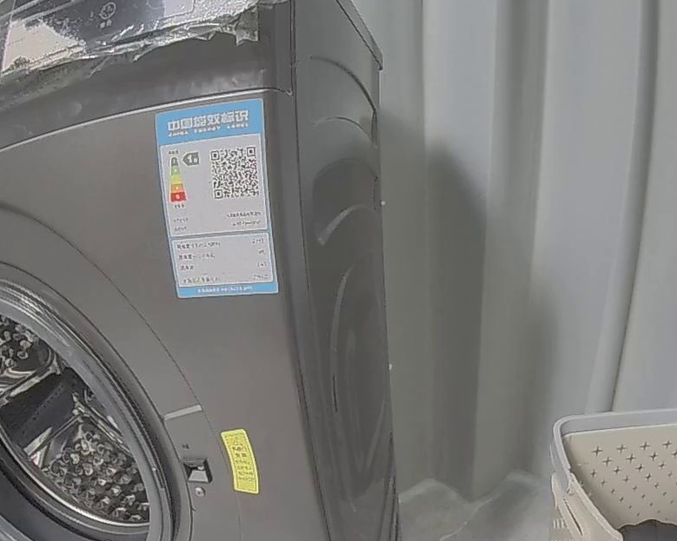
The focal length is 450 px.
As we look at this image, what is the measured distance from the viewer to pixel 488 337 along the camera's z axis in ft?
2.488

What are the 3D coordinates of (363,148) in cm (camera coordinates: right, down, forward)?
(2.4, -13.3, 49.8)

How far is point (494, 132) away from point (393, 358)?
0.435m

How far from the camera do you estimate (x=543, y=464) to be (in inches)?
33.52

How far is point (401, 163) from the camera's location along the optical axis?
782 mm

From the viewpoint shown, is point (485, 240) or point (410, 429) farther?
point (410, 429)

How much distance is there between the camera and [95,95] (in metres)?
0.272

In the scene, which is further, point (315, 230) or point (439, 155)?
point (439, 155)

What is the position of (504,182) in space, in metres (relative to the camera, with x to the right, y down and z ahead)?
(0.266, -0.153, 0.721)

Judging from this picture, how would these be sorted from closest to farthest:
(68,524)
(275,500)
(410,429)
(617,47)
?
(275,500) < (68,524) < (617,47) < (410,429)

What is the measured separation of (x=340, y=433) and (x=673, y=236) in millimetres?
732

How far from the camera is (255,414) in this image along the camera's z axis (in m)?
0.295

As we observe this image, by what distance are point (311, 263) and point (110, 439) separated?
547 mm

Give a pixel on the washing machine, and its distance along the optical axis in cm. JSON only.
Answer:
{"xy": [144, 372], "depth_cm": 32.0}

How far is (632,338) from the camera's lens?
30.58 inches

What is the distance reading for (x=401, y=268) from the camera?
815 millimetres

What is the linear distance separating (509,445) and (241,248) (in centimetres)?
80.6

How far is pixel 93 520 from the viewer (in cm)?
47.9
